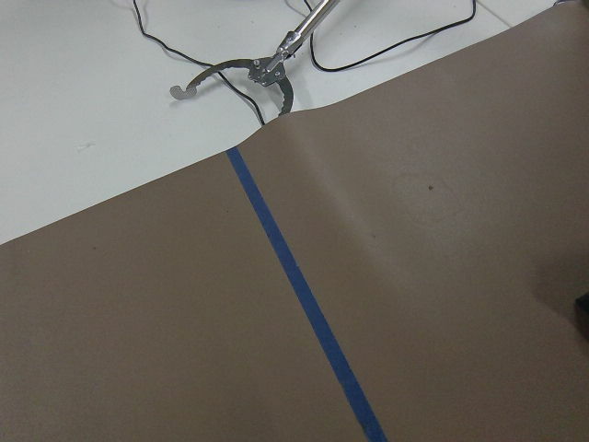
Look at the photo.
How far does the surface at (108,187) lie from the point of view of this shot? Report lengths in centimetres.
around 49.5 cm
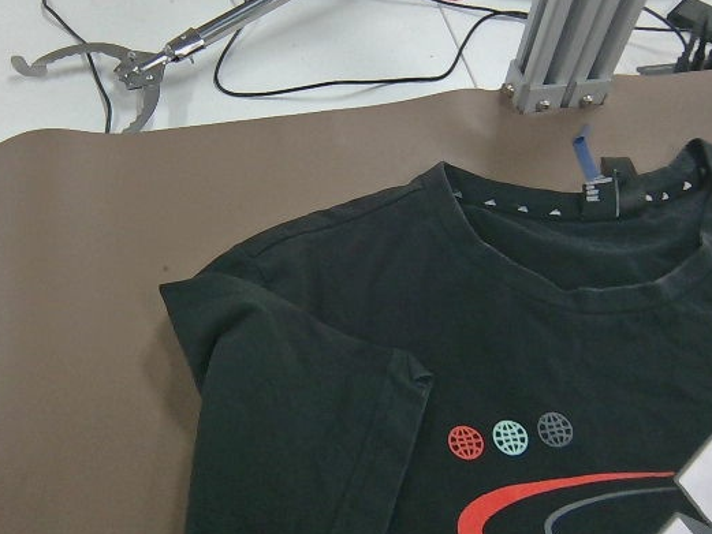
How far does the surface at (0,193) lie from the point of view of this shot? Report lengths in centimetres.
around 39.5 cm
